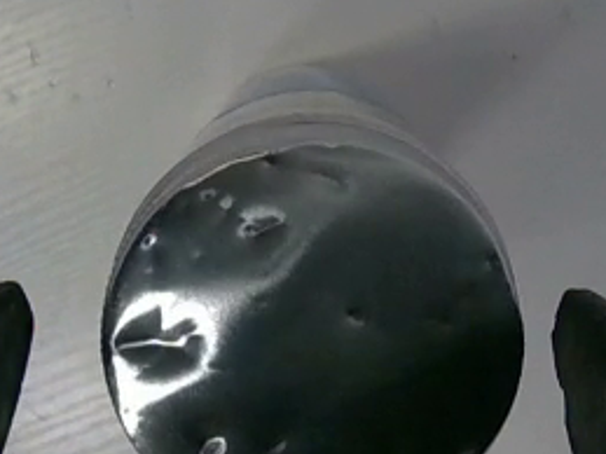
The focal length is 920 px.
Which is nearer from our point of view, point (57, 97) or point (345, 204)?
point (345, 204)

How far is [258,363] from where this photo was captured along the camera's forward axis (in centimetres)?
11.9

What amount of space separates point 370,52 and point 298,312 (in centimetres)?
15.6

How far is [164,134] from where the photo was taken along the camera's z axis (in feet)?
0.871

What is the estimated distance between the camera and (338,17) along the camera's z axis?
0.848ft

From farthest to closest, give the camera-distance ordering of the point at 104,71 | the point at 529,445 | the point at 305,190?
the point at 529,445, the point at 104,71, the point at 305,190

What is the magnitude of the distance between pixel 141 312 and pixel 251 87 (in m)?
0.152

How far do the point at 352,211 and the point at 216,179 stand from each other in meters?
0.017

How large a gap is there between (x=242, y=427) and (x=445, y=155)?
0.162m

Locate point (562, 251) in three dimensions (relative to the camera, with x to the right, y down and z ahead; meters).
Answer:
(0.078, 0.007, 0.274)

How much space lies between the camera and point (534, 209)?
27.1 centimetres

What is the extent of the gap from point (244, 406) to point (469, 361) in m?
0.030

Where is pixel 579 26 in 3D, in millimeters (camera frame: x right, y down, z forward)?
(79, -57, 259)

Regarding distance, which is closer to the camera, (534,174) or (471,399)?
(471,399)

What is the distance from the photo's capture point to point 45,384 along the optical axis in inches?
11.11

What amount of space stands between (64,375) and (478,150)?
141mm

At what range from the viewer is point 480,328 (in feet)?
0.388

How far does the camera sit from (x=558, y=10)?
258 mm

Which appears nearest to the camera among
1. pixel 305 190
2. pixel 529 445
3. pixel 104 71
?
pixel 305 190

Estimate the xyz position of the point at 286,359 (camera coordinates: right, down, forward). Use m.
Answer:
(-0.002, 0.017, 0.119)

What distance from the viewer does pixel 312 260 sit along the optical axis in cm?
11.7

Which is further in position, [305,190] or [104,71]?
[104,71]

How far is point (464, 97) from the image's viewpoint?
26.4 cm
